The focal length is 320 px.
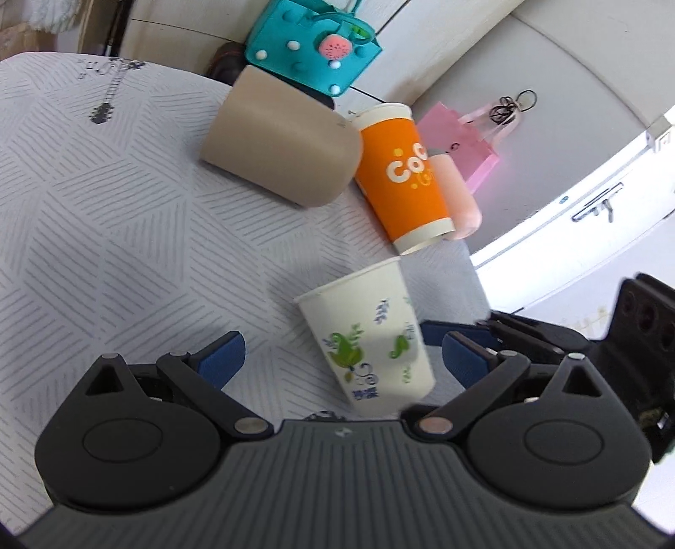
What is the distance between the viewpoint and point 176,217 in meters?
0.17

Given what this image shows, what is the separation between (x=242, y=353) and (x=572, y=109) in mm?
993

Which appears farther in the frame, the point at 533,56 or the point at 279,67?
the point at 533,56

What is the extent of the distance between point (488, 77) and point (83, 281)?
1.19m

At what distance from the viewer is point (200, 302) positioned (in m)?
0.16

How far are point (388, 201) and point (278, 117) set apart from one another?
0.13m

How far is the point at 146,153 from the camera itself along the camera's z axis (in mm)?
178

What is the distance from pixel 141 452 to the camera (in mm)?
44

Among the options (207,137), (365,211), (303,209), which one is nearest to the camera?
(207,137)

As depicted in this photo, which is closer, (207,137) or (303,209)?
(207,137)

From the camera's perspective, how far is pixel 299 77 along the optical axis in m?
0.69

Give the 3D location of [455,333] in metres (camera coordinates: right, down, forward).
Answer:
(0.049, 0.032, 0.127)

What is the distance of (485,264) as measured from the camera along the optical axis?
0.94m

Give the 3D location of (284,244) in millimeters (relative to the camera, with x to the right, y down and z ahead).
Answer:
(-40, -11, 219)

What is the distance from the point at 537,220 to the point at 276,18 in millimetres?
849

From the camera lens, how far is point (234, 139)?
0.18 m

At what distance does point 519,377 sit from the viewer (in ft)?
0.25

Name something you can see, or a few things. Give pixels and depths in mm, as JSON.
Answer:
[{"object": "pink bottle", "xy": [458, 192], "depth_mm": 354}, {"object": "pink paper bag", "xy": [464, 144], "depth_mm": 865}, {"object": "teal felt bag", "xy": [310, 47], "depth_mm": 607}, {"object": "orange paper cup", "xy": [403, 178], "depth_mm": 268}, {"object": "beige cup", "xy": [281, 137], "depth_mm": 184}]
